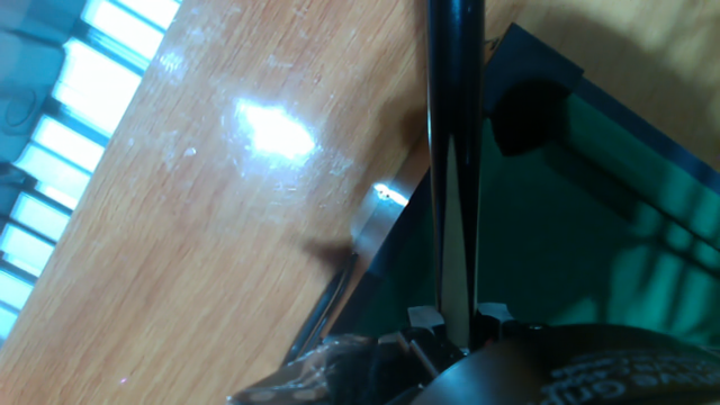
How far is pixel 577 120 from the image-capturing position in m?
0.227

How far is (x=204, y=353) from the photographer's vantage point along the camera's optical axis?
306 mm

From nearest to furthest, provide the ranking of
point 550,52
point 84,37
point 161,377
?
1. point 550,52
2. point 84,37
3. point 161,377

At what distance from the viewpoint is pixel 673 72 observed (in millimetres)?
304

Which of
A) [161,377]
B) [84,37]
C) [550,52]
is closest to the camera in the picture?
[550,52]

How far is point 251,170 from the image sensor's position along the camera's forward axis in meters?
0.292

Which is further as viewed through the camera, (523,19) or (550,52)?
(523,19)

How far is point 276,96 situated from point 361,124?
0.166 ft

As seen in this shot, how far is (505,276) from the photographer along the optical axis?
0.260m

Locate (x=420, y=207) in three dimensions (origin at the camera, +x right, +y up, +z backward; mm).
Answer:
(24, -1, -229)

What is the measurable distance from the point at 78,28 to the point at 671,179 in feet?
1.019

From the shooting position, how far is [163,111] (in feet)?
0.933

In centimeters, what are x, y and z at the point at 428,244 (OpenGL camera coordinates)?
(2.8, -1.8, -23.4)

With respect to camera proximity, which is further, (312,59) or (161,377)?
(161,377)

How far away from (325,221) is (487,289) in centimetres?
10.1

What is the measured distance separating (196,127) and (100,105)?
0.173ft

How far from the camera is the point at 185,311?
0.302 metres

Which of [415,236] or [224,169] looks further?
[224,169]

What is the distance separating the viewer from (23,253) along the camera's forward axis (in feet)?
0.953

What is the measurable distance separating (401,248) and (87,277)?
189 mm

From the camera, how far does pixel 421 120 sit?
0.296 m

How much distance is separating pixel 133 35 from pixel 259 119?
0.263 feet

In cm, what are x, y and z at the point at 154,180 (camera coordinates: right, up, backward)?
(-12.0, 1.4, -29.0)
